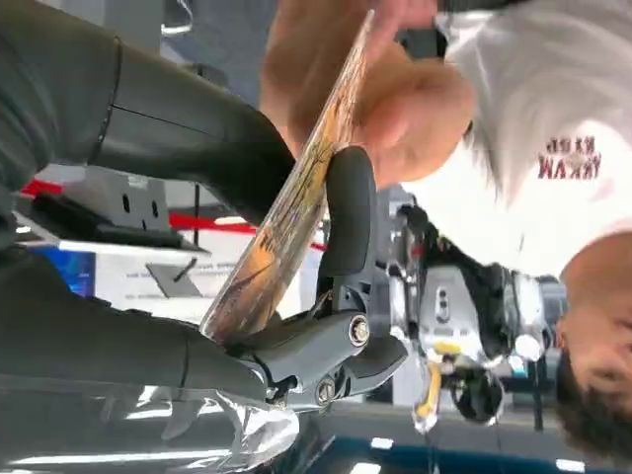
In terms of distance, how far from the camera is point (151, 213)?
110.0 centimetres

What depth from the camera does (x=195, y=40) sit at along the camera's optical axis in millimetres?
1925

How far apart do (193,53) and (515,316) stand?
1.826 meters

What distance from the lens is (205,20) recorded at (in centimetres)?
177.4

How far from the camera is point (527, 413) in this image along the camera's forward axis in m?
4.894

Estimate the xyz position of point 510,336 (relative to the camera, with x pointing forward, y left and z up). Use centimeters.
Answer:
(157.9, -71.7, -36.7)

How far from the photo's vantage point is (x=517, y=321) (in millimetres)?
1524

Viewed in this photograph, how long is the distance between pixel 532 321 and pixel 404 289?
1.840ft

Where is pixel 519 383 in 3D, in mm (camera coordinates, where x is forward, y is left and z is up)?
(4989, -2388, -1719)

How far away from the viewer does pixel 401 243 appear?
194.5 cm

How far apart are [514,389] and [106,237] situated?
5257mm

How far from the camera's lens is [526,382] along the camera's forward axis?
4943 millimetres

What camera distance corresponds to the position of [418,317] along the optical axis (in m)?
1.783

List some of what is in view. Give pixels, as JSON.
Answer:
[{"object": "card", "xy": [291, 212]}]
